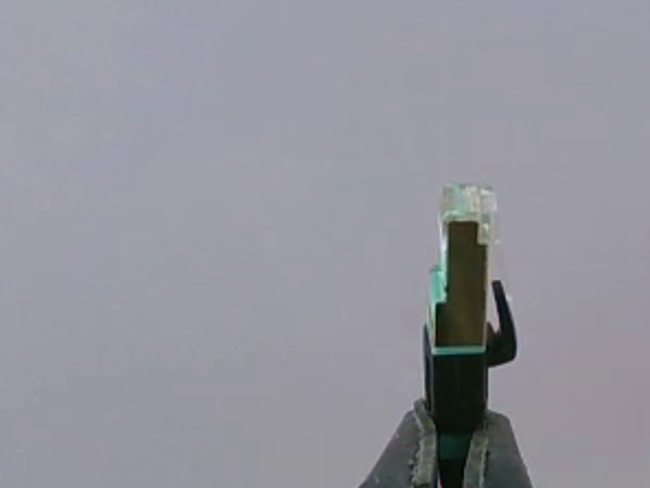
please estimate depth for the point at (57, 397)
It's 79.2 centimetres away.

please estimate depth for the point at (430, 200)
It's 66.6 centimetres away.

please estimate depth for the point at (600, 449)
It's 76.9 centimetres away.

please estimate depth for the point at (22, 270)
It's 73.7 centimetres away.

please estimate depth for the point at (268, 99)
It's 64.8 centimetres away.

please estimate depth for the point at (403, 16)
It's 60.7 centimetres away.

